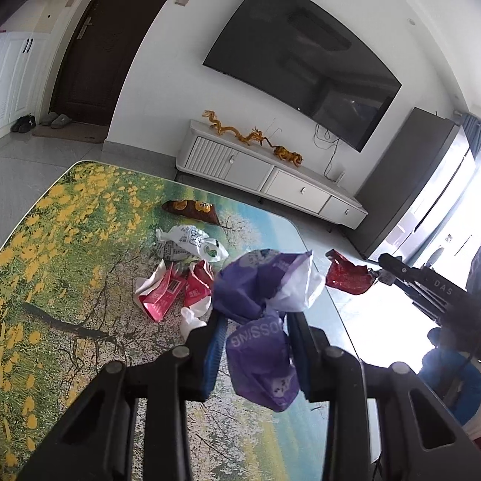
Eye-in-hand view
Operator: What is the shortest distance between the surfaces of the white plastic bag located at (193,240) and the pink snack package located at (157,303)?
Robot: 3.2 cm
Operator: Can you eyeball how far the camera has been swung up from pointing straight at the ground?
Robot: 58°
